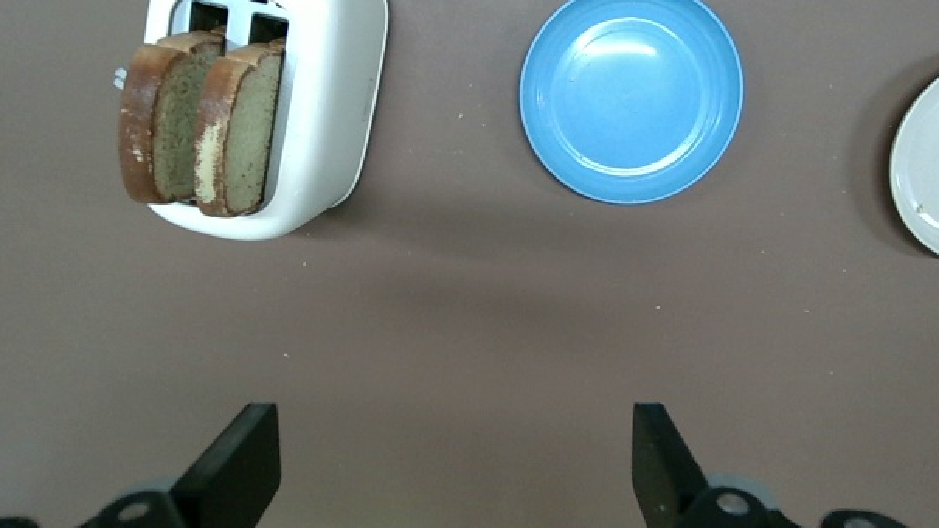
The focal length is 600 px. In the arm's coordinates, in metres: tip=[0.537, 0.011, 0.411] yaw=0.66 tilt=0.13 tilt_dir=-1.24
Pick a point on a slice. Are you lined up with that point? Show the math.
Slice: pixel (160, 95)
Going straight down, the gripper lands at: (503, 162)
Gap right in the picture ~ -0.187 m
Gap up in the picture ~ 0.080 m
Picture right, in the arm's axes = (cos(yaw), sin(yaw)) = (cos(0.66), sin(0.66)) = (0.790, 0.613)
Picture up, in the arm's axes = (-sin(yaw), cos(yaw)) = (-0.613, 0.790)
Move = gap right * picture right + gap up * picture up = -0.187 * (0.790, 0.613) + 0.080 * (-0.613, 0.790) = (-0.197, -0.051) m
New position = tip + move = (0.537, 0.011) + (-0.197, -0.051) = (0.340, -0.040) m
Length of the move = sqrt((-0.197)**2 + (-0.051)**2) = 0.203 m
Lined up (within 0.02 m)? 0.203 >= 0.02, so no
